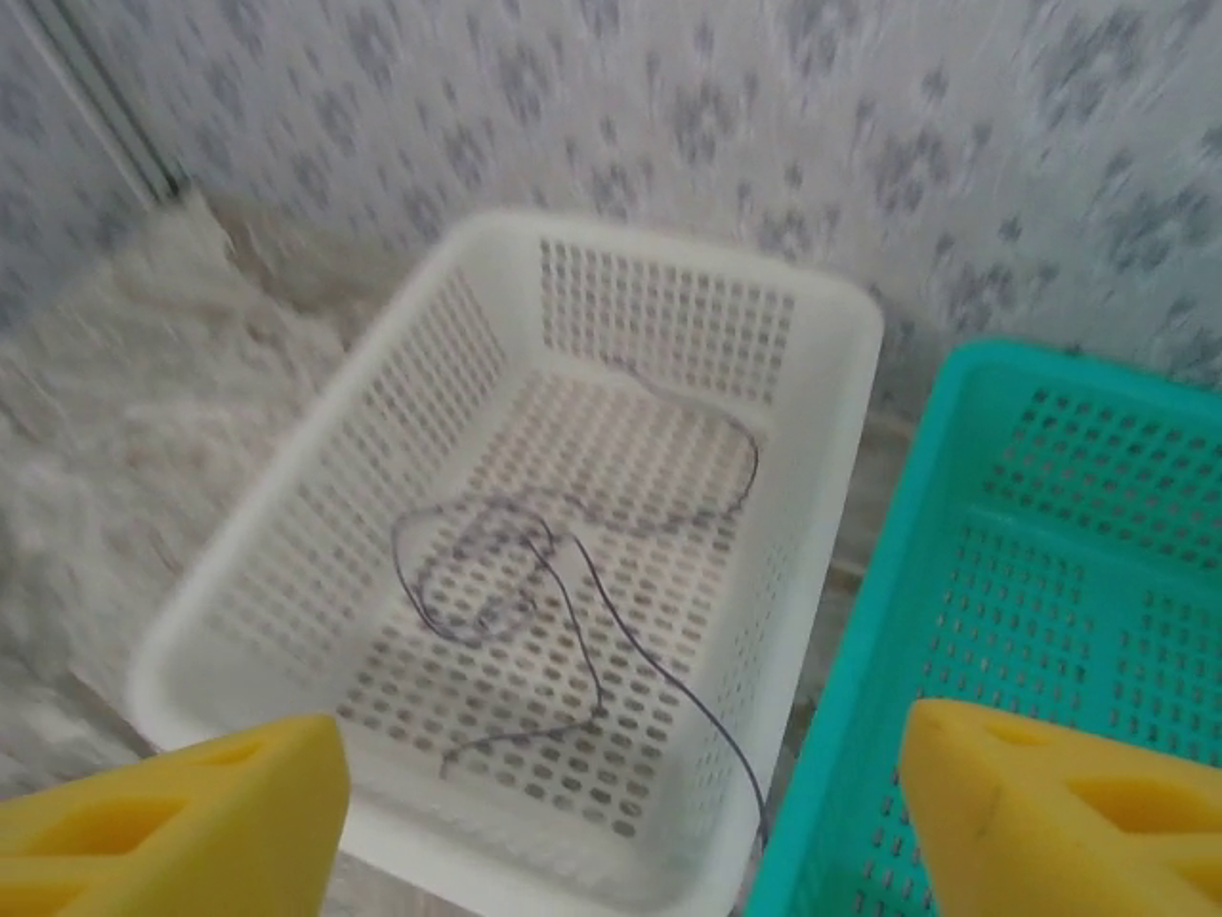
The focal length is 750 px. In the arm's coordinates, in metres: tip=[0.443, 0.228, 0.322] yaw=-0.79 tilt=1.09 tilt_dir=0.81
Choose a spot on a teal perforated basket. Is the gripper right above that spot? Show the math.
Teal perforated basket: at (1033, 574)
Spot straight below the gripper: below the image
Offset right in the image ≈ 0.223 m
Offset up in the image ≈ 0.171 m
Image right, in the arm's axes = (cos(yaw), sin(yaw)) = (cos(-0.79), sin(-0.79)) = (0.704, -0.710)
Image up, in the arm's axes = (-sin(yaw), cos(yaw)) = (0.710, 0.704)
Move = offset right * image right + offset up * image up = 0.223 * (0.704, -0.710) + 0.171 * (0.710, 0.704) = (0.278, -0.038) m
Goal = tip + move = (0.443, 0.228) + (0.278, -0.038) = (0.721, 0.190) m
Length of the move = sqrt(0.278^2 + (-0.038)^2) = 0.281 m
Lined up (within 0.02 m)? 0.281 >= 0.02, so no
